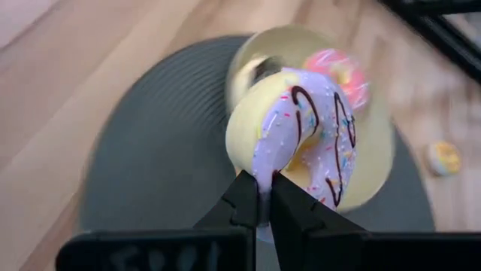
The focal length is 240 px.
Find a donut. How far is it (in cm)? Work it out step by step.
Position in the image: (329, 62)
Edge pixels: (316, 52), (368, 97)
Span in the image = √((368 − 316)² + (97 − 52)²) = 69 px
Actual span ≈ 7.5 cm
Depth = focal length × actual span ÷ span in the image = 240 × 7.5 ÷ 69 = 26.1 cm
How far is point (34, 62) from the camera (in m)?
0.179
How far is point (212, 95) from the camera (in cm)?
22.8
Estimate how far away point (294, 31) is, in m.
0.268
